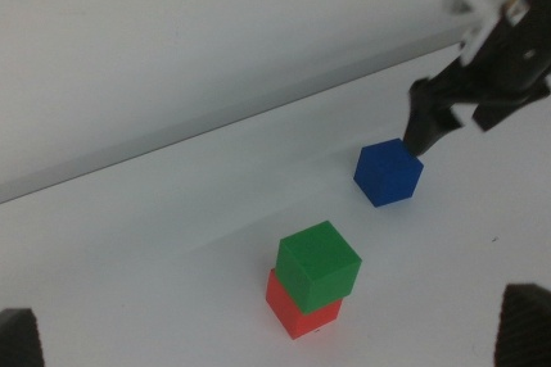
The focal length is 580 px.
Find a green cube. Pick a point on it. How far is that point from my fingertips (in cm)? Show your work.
Where the fingertips would meet: pixel (268, 340), depth ≈ 11.9 cm
Green cube: pixel (319, 262), depth ≈ 47.1 cm
Ahead = object depth − fingertip depth = 47.1 − 11.9 = 35.2 cm
Right of the fingertips ≈ 5.2 cm
Down from the fingertips ≈ 2.2 cm
Distance = √(ahead² + right² + down²) = √(35.2² + 5.2² + 2.2²) = 35.6 cm
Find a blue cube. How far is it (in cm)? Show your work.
Position in the image: (388, 171)
Edges: (356, 181), (420, 162)
Apparent size = √((420 − 356)² + (181 − 162)²) = 67 px
True size ≈ 7.4 cm
Distance = focal length × true size ÷ apparent size = 580 × 7.4 ÷ 67 = 64.1 cm
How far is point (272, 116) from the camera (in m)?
0.744
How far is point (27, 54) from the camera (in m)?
0.580
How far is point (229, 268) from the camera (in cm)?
57.7
